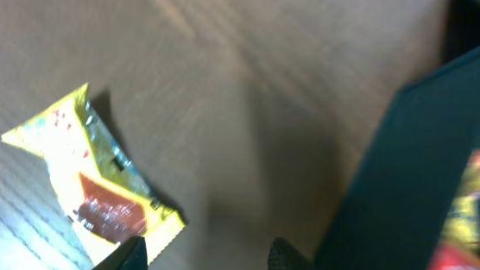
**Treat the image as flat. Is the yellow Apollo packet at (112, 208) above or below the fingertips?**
above

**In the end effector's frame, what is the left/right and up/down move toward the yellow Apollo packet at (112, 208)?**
left by 49 millimeters and down by 20 millimeters

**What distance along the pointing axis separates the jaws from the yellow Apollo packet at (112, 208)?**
51 millimeters

